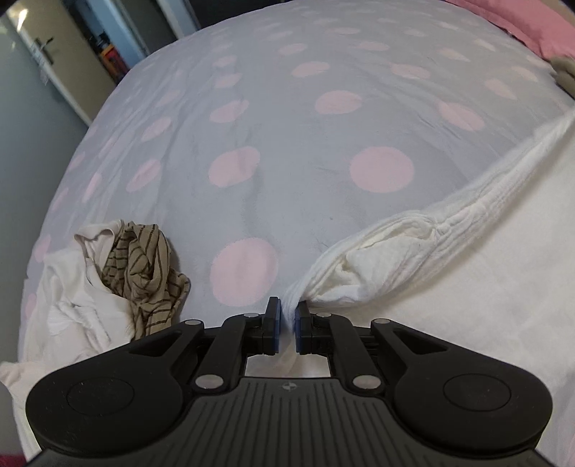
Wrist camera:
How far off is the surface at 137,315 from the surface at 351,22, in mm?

842

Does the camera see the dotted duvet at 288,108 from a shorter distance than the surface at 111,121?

Yep

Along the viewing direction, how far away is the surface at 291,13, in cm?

73.6

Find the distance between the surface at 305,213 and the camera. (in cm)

27.6

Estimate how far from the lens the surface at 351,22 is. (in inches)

22.5

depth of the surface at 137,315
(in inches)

8.6

